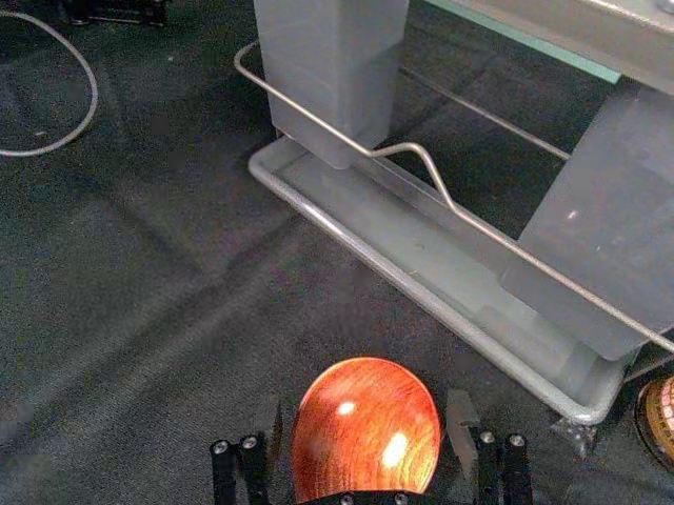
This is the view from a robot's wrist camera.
Point (172, 83) to point (91, 32), how far (mm)? Digits only. Answer: 112
how far point (213, 80) from point (299, 184)
Use mm. Digits only. Answer: 141
closer to camera: point (172, 83) or point (308, 358)? Answer: point (308, 358)
In the actual world, point (308, 358) is how far from point (458, 109) (mm)? Digits only. Answer: 235
what depth is point (172, 458) at
Use mm. Digits only. Answer: 183
